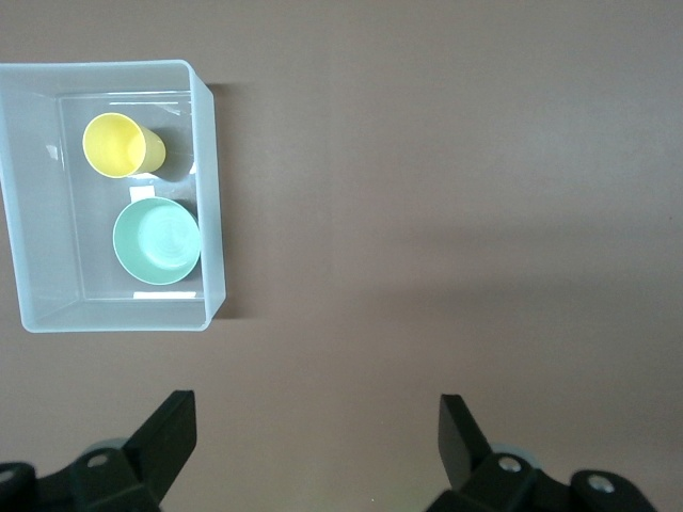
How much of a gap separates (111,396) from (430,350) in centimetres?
49.7

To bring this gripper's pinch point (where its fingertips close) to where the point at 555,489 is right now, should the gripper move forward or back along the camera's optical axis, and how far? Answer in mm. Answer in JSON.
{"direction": "back", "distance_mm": 62}

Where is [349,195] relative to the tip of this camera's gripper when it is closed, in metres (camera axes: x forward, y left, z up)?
(0.422, -0.017, 0.154)

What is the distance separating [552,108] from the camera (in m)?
0.565

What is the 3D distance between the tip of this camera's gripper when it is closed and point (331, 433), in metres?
0.521

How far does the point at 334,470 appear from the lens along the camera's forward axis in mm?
651

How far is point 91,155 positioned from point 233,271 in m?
0.231

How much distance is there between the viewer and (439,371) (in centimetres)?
62.5

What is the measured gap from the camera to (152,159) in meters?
0.529

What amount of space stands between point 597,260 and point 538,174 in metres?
0.155

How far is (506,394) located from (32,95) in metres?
0.781

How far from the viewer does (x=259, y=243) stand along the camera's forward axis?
23.58 inches

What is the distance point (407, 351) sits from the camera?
0.621 meters

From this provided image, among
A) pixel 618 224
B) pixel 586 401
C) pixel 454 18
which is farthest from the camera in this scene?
pixel 586 401

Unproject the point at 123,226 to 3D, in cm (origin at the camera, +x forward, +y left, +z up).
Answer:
(55.8, 30.1, 4.6)

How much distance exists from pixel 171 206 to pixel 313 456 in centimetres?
43.6

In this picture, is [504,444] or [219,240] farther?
[504,444]

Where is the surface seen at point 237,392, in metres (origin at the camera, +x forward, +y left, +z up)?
(0.633, 0.165, -0.202)

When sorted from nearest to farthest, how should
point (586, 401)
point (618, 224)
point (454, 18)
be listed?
point (454, 18) < point (618, 224) < point (586, 401)

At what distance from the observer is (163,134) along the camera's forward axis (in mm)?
578

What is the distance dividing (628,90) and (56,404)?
95.8 cm

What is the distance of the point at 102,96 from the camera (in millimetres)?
567

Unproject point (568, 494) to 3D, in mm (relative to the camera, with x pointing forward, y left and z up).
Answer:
(99, -54, -57)

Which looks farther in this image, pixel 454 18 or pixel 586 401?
pixel 586 401

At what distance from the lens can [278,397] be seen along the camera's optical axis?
0.634 m

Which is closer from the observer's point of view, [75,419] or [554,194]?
[554,194]

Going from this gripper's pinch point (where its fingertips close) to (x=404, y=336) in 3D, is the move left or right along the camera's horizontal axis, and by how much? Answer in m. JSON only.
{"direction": "right", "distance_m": 0.100}
